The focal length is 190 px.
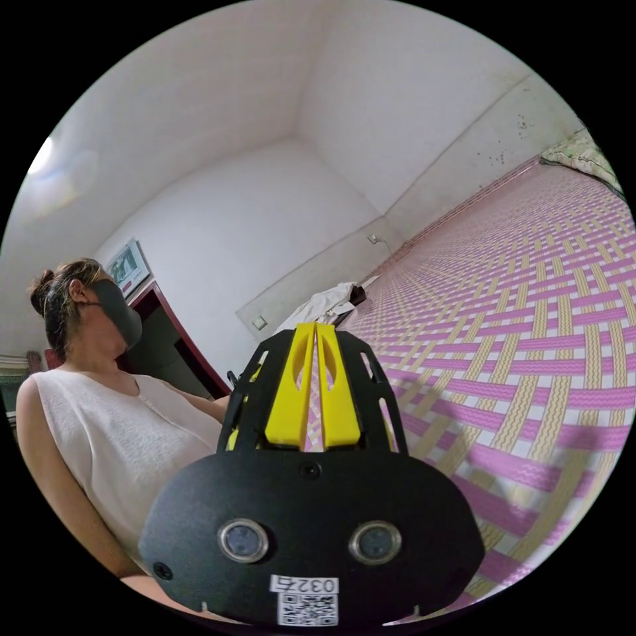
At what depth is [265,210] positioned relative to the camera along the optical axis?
5.268 ft

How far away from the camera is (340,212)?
5.753 ft

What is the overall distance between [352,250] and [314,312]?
934 millimetres

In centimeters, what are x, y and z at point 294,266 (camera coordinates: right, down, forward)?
(-22.2, -53.6, 163.8)

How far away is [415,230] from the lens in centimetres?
163.2

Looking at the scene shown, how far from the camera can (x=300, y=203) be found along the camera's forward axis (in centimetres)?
167.8

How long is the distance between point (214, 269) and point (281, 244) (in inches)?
25.88

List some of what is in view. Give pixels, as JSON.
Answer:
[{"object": "pink woven mat", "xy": [517, 332]}]

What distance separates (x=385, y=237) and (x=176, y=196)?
2.38 m

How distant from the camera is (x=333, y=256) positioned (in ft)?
5.60

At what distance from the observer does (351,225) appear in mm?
1765

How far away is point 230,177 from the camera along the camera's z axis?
1.53m

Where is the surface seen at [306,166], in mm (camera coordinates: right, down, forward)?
(-147, -1847, 1716)

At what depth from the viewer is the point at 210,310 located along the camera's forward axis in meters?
1.49

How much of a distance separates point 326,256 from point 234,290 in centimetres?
89.3
